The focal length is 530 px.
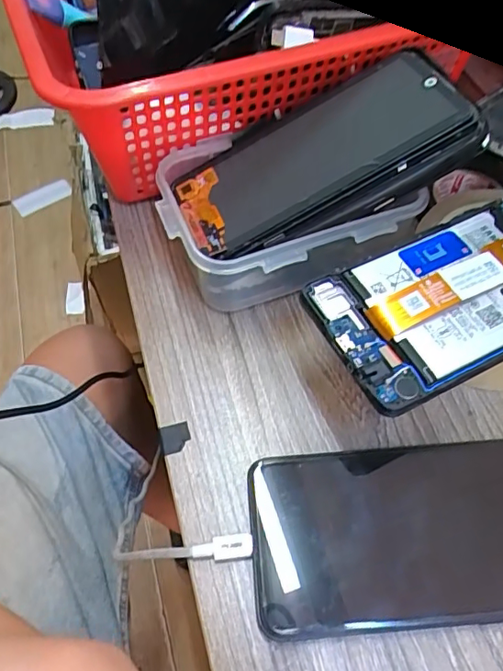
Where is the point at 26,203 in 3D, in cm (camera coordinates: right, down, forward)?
(-60.1, -35.1, 140.8)

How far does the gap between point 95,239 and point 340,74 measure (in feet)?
2.311

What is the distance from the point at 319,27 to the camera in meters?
0.291

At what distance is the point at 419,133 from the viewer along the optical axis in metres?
0.260

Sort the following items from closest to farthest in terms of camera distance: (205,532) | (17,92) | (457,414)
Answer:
(205,532) → (457,414) → (17,92)

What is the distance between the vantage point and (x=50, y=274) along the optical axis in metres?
1.262

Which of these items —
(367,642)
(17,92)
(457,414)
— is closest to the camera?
(367,642)

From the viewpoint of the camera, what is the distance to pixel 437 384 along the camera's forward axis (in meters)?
0.220

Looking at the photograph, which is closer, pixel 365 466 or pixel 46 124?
pixel 365 466

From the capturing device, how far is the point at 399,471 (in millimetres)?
243

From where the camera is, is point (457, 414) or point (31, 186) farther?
point (31, 186)

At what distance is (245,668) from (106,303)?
0.808m

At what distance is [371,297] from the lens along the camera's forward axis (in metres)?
0.241

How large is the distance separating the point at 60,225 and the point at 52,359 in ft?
2.651

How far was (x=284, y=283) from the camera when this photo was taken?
30.3 cm

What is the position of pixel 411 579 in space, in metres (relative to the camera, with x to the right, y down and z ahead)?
(0.067, 0.101, 0.220)

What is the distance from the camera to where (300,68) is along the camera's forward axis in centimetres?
29.1

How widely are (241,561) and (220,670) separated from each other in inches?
1.67

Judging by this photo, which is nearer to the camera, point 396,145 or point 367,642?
point 367,642

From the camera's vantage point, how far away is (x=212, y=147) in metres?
0.312

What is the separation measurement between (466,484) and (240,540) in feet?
0.340

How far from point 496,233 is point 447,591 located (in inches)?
6.54

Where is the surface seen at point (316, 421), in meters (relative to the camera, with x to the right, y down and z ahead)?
(0.033, 0.044, 0.271)
